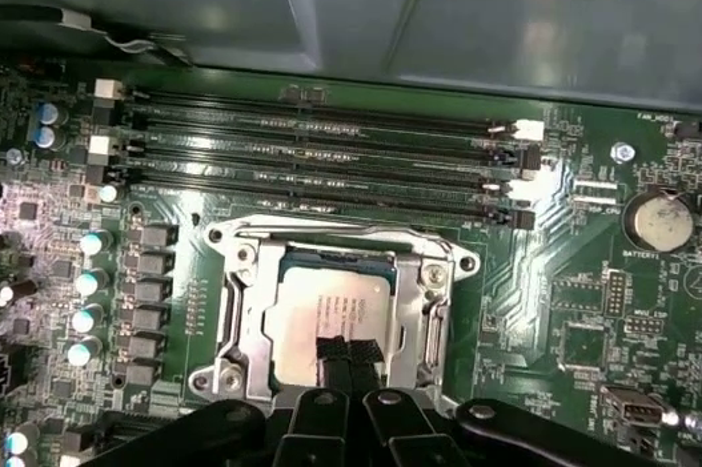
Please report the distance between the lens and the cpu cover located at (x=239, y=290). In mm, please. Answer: around 193 millimetres
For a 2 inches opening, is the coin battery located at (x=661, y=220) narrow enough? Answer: yes
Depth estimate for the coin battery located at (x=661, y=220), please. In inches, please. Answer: around 7 inches
